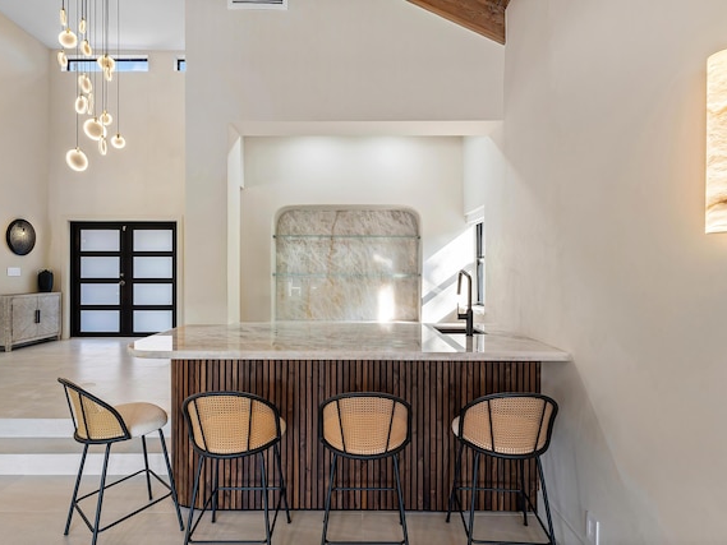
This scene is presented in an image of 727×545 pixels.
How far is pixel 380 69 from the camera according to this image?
332 centimetres

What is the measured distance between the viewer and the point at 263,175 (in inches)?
207

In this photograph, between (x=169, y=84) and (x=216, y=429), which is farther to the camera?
(x=169, y=84)

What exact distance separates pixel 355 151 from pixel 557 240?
3.27 m

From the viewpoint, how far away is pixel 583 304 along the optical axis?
87.0 inches

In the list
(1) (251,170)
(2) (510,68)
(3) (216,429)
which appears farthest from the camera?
(1) (251,170)

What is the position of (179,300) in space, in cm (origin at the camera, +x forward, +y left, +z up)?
(764, 302, -46)

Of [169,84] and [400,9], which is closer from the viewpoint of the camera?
[400,9]

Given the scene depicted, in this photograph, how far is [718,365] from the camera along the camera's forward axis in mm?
1416

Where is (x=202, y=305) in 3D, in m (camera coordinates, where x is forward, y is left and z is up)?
(3.30, 1.14, -0.23)

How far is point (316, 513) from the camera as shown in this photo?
2.71m

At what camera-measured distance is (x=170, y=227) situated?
25.3ft

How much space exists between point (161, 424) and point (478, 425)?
1.68m

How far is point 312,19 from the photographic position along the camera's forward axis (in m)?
3.33

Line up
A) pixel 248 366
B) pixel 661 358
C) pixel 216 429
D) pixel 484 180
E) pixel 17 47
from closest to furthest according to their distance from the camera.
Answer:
pixel 661 358, pixel 216 429, pixel 248 366, pixel 484 180, pixel 17 47

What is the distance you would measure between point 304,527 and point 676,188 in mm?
2369

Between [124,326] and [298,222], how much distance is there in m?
4.14

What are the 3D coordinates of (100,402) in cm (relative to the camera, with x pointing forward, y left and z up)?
(228, 129, -64)

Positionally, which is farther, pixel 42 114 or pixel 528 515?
pixel 42 114

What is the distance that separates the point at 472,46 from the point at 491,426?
2565mm

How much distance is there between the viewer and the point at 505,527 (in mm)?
2604

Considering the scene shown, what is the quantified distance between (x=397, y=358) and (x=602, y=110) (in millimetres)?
1413

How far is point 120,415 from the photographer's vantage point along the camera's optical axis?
2351mm
